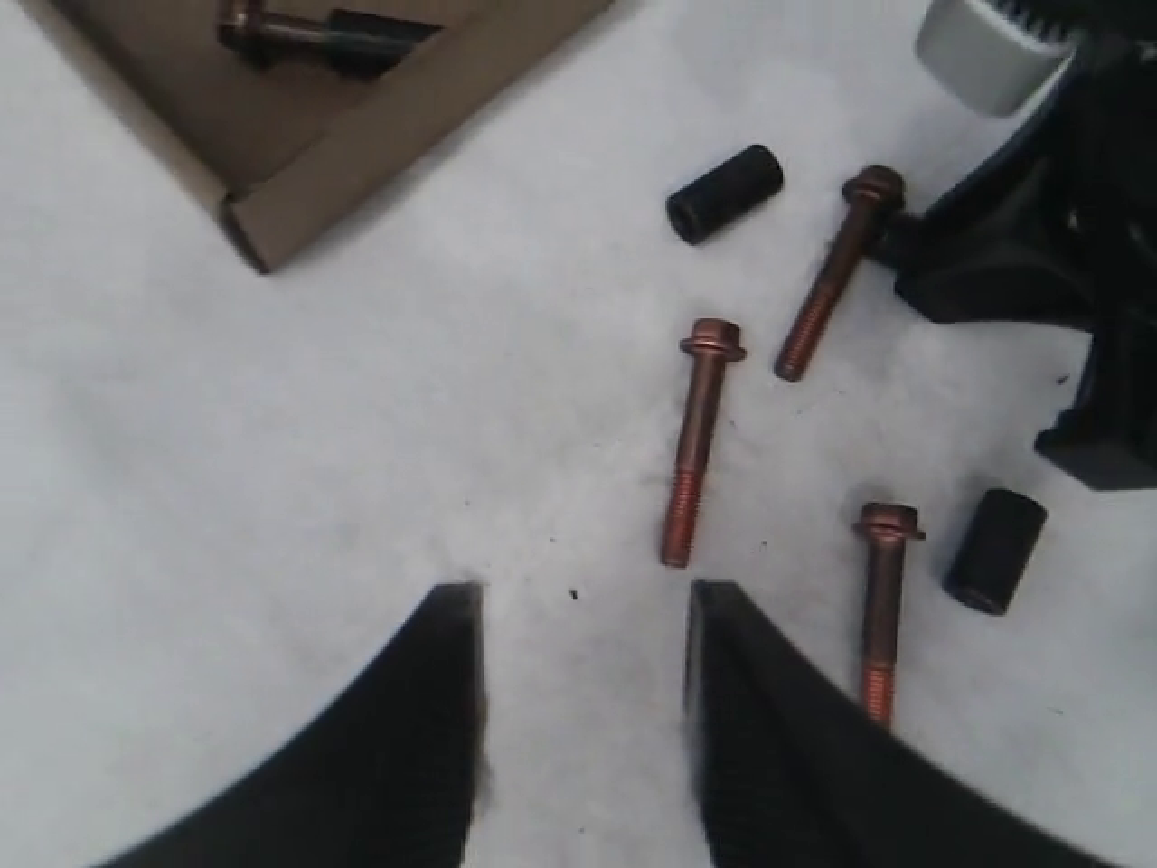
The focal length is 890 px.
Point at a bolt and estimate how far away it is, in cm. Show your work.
Pixel: (695, 443)
Edges: (661, 536), (721, 319)
Size in pixels = √((721 - 661)² + (536 - 319)²) = 225 px
Actual size ≈ 7.1 cm
Depth = focal length × actual size / size in pixels = 890 × 7.1 / 225 = 28.1 cm
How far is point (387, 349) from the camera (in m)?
0.285
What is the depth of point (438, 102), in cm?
27.8
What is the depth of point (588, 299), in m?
0.297
